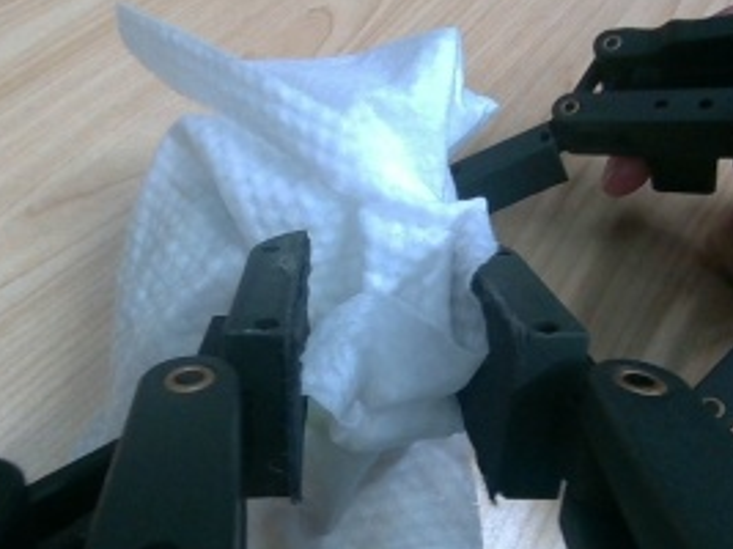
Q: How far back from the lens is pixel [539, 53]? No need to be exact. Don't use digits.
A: twenty-six centimetres
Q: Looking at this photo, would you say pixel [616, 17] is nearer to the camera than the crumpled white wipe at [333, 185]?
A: nope
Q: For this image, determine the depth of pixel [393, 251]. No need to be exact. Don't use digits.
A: ten centimetres
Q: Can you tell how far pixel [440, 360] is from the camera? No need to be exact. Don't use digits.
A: nine centimetres
